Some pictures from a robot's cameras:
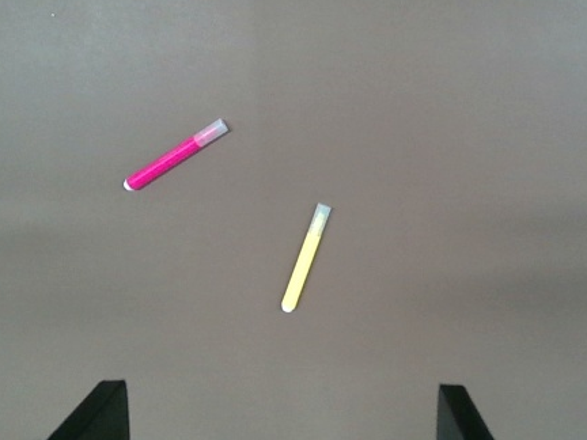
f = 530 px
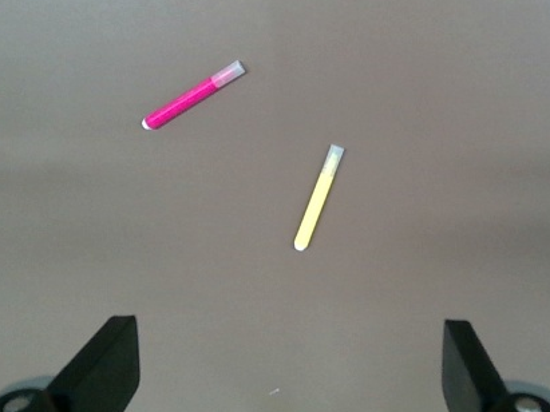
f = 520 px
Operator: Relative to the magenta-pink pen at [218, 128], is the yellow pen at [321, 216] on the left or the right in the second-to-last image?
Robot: right
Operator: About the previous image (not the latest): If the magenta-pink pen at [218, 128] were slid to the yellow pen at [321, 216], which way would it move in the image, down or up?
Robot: down
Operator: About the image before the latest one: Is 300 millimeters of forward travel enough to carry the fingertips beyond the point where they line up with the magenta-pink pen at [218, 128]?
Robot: nope
